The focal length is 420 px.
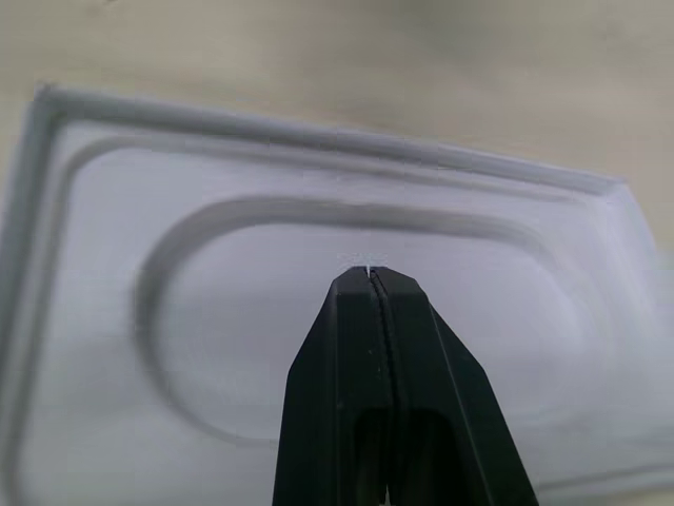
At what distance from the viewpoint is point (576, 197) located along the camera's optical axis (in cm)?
15.5

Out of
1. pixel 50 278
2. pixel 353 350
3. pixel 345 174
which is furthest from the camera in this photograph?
pixel 345 174

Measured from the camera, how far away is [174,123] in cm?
11.1

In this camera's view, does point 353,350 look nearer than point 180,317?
Yes

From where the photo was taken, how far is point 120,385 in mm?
84

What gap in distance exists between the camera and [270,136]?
120 millimetres

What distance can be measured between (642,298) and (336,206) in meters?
0.11

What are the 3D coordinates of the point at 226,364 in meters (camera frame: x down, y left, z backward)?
(0.025, 0.023, -0.092)

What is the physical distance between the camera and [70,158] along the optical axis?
0.320 ft

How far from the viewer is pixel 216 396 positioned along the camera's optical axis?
8.9cm

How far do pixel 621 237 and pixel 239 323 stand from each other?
0.14 meters

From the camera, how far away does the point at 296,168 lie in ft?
0.39

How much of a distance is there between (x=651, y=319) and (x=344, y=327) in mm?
128

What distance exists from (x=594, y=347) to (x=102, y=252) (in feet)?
0.46

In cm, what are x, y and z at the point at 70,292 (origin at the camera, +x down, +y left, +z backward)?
(0.9, 5.6, -8.7)

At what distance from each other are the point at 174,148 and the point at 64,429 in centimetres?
6.8

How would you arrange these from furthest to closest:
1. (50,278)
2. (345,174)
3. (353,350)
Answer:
1. (345,174)
2. (50,278)
3. (353,350)

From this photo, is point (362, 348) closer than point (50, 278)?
Yes

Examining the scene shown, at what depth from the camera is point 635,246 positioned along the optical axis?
0.15 m

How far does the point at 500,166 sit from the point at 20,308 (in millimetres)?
143

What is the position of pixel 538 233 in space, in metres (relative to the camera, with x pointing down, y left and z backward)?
(-0.006, -0.069, -0.137)

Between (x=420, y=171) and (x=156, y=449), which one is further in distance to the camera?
(x=420, y=171)

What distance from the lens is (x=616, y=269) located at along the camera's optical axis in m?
0.14
